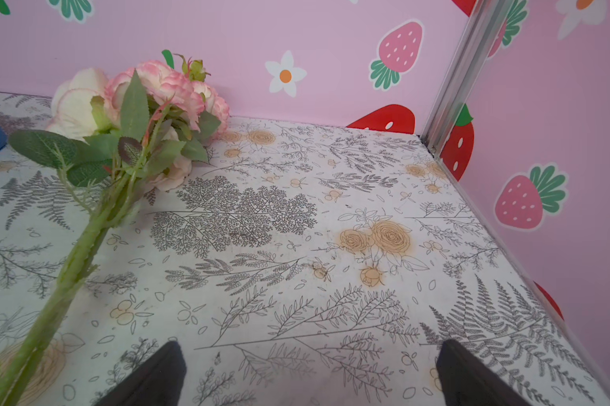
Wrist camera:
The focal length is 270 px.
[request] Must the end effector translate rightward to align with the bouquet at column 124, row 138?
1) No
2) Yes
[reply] 1
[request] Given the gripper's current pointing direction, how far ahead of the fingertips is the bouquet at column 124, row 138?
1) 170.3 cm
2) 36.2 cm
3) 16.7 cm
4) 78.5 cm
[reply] 3
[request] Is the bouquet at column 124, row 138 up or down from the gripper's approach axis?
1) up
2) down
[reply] 1
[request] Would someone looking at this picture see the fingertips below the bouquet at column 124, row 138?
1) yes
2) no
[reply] 1
